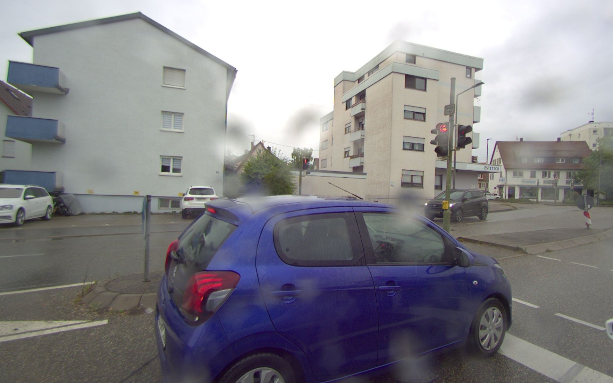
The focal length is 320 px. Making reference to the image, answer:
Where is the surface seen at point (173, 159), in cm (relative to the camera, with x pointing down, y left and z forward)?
(-194, 832, 2016)

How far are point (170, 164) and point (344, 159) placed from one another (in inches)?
873

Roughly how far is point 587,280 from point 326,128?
130 ft

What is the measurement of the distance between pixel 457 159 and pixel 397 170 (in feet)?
24.1

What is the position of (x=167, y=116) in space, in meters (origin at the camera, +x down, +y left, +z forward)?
(-4.50, 8.63, 20.12)

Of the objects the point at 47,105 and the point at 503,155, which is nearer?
the point at 47,105

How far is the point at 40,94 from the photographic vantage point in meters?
17.7

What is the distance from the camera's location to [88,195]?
60.9 feet

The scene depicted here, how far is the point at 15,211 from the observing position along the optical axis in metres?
11.5

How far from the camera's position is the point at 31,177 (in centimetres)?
1670

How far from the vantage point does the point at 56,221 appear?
12.5m

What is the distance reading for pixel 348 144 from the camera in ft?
121

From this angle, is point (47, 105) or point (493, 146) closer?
point (47, 105)

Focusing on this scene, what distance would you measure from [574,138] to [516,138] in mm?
12895

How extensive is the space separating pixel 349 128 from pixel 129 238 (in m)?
24.9

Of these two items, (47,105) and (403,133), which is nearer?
(47,105)

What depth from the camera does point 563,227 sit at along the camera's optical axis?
38.7 feet

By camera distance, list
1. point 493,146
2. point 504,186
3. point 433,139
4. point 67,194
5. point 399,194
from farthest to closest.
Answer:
point 493,146
point 504,186
point 399,194
point 67,194
point 433,139

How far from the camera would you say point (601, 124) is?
6617 cm

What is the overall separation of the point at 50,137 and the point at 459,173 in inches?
1350

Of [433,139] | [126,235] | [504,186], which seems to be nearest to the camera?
[433,139]

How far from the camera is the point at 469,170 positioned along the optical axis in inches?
1354

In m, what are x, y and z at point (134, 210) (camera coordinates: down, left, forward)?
(1.07, 10.24, 19.31)
